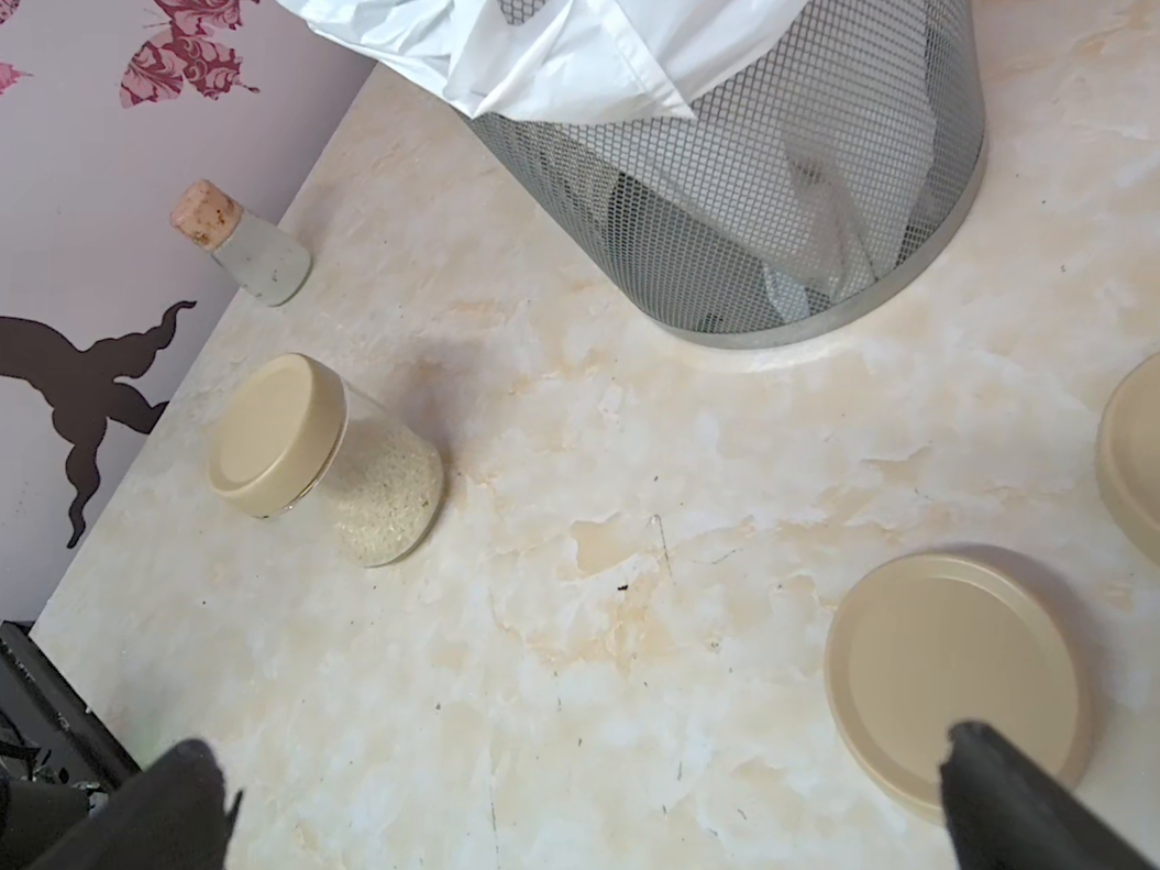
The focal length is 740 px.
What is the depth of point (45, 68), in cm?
68.6
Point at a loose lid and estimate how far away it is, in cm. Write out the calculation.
Pixel: (953, 679)
Edge pixels: (832, 712), (1072, 648)
Size in pixels = √((1072 - 832)² + (712 - 648)²) = 248 px
Physical size ≈ 8.2 cm
Depth = focal length × physical size / size in pixels = 740 × 8.2 / 248 = 24.5 cm
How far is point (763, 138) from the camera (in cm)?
27.8
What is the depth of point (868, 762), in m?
0.261
